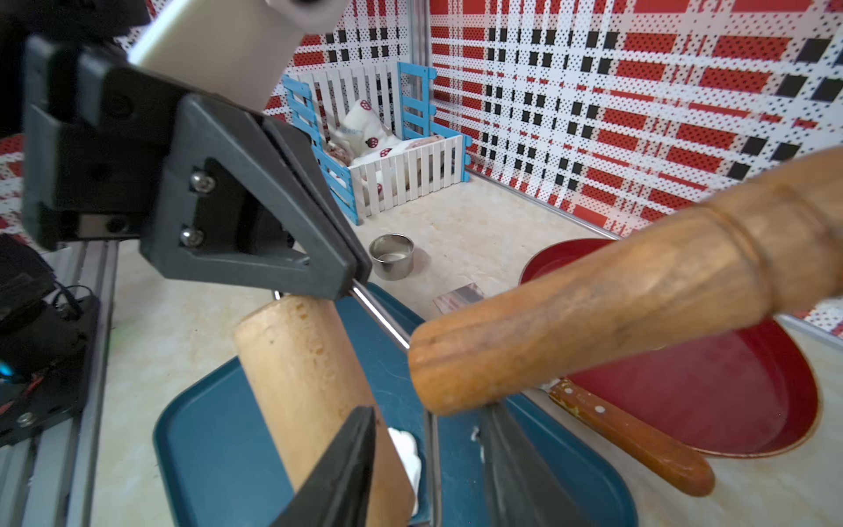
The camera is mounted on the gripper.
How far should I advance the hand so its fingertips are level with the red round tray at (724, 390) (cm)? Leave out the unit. 16.0
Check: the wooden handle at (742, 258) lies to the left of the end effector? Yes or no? no
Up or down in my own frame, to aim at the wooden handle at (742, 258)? up
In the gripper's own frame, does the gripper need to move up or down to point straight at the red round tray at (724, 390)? down
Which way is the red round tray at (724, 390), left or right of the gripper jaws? right
